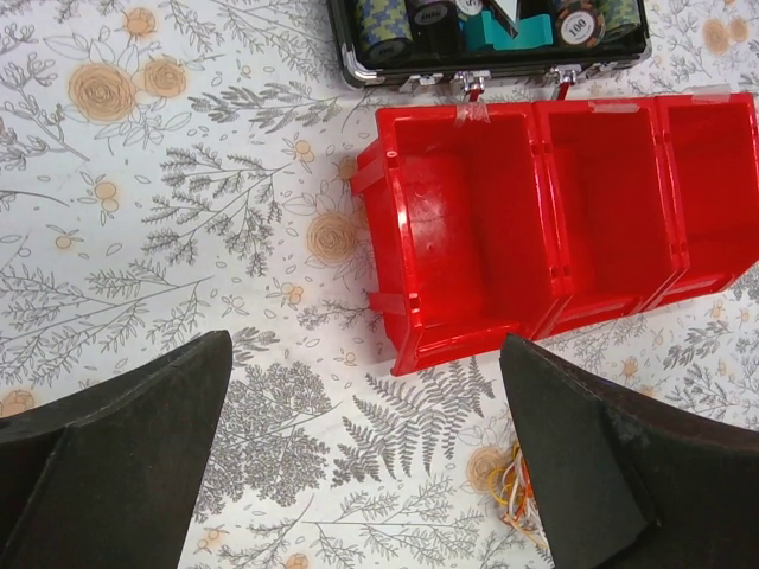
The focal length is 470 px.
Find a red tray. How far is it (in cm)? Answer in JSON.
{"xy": [549, 218], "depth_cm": 32.9}
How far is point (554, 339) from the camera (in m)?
0.426
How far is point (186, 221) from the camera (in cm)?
32.3
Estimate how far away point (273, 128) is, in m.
0.344
